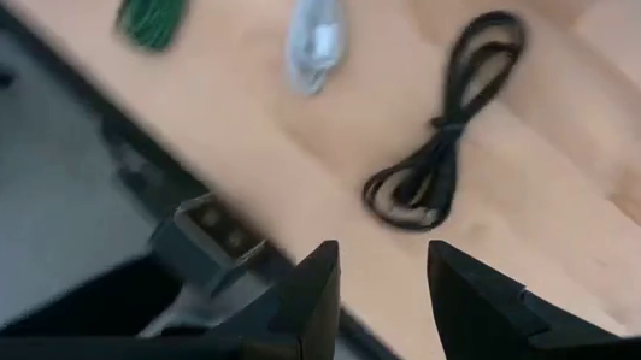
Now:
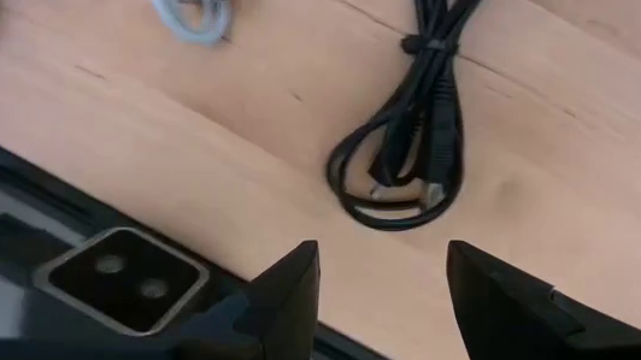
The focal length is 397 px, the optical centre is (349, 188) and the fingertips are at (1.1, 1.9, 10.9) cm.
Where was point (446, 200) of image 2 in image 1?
[437, 221]
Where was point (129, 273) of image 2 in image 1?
[221, 226]
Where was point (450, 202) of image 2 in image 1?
[439, 223]
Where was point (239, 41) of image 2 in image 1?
[325, 96]
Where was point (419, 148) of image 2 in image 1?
[427, 189]
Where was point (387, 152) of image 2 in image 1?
[405, 186]
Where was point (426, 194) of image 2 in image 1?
[425, 219]
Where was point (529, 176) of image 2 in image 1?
[494, 223]
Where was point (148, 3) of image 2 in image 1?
[282, 61]
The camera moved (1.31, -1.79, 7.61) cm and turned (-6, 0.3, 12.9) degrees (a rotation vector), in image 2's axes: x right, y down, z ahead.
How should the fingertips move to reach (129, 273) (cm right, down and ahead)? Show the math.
Same point in image 1: (221, 226)
Lens distortion: small
Corrected for the turn = (221, 226) rotated by (6, -0.3, -12.9) degrees = (227, 212)
Shift in x = 227 - 129 = 98 px
Pixels from centre = 227 - 349 = -122 px
Depth = (focal length * move right - pixels from centre * move ahead) / shift = (397 * 1.31 - (-122) * 7.61) / 98 = (520.07 - (-928.42)) / 98 = 1448.49 / 98 = 14.8 cm
Right of the camera = (x - centre x) * depth / focal length = (129 - 349) * 14.8 / 397 = -8.2 cm
Down from the camera = (y - centre y) * depth / focal length = (273 - 188) * 14.8 / 397 = 3.2 cm
From the fingertips = (right, down, depth) - fingertips = (-8.2, 3.2, 14.8) - (1.1, 1.9, 10.9) = (-9.3, 1.3, 3.9) cm
Between the fingers? no
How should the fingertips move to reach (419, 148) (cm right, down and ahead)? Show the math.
Same point in image 1: (427, 189)
Lens distortion: small
Corrected for the turn = (427, 189) rotated by (6, -0.3, -12.9) degrees = (419, 130)
Shift in y = 130 - 148 = -18 px
Pixels from centre = 130 - 188 = -58 px
Depth = (focal length * move down - pixels from centre * move ahead) / shift = (397 * (-1.79) - (-58) * 7.61) / (-18) = (-710.63 - (-441.38)) / (-18) = -269.25 / (-18) = 15.0 cm
Right of the camera = (x - centre x) * depth / focal length = (419 - 349) * 15.0 / 397 = 2.6 cm
Down from the camera = (y - centre y) * depth / focal length = (148 - 188) * 15.0 / 397 = -1.5 cm
From the fingertips = (right, down, depth) - fingertips = (2.6, -1.5, 15.0) - (1.1, 1.9, 10.9) = (1.5, -3.4, 4.1) cm
Between the fingers? no
